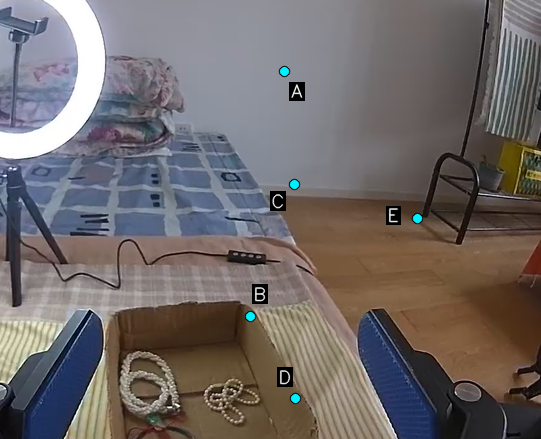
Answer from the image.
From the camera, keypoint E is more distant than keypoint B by 4.9ft.
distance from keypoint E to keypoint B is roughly 5.6ft
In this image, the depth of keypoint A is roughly 5.6ft.
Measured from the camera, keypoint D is 1.2ft away.
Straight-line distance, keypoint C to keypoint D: 5.4ft.
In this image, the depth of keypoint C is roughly 6.5ft.
